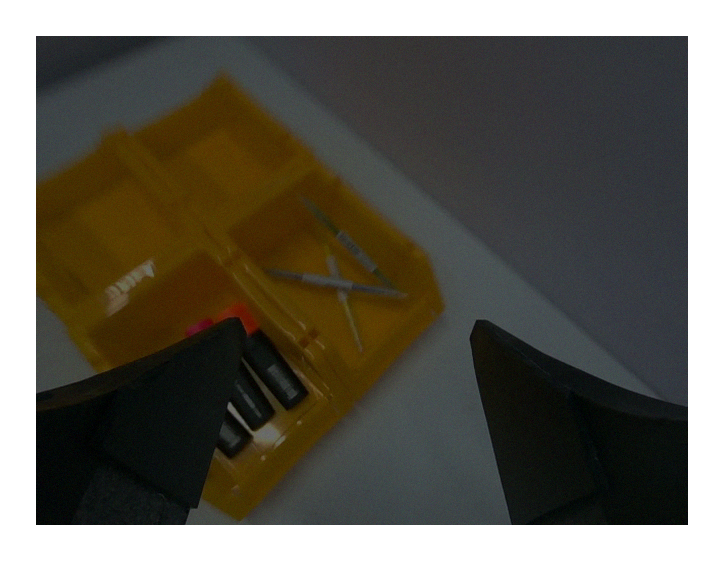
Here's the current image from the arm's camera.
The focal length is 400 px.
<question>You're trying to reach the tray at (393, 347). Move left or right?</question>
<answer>right</answer>
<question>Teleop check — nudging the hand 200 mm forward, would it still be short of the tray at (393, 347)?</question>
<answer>no</answer>
